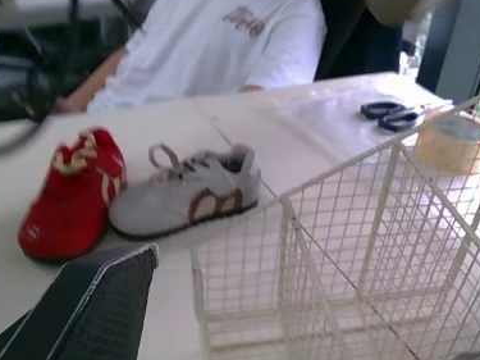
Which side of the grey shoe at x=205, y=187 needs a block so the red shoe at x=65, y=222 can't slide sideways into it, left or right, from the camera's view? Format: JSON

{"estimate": "left"}

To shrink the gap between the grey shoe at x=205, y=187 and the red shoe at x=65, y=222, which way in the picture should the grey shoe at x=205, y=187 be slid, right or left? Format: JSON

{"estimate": "left"}

